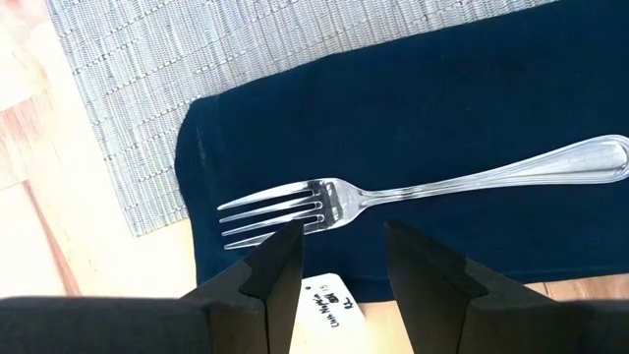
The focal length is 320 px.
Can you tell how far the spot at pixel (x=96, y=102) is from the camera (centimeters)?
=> ~19.4 cm
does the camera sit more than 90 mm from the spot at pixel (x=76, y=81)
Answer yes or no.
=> yes
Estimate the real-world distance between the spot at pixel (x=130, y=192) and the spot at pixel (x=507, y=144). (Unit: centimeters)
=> ~21.4 cm
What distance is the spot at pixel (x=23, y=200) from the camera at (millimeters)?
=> ~211 mm
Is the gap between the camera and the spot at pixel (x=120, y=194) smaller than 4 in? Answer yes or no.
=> no
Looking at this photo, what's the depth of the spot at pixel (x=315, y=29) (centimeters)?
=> ~16.7 cm
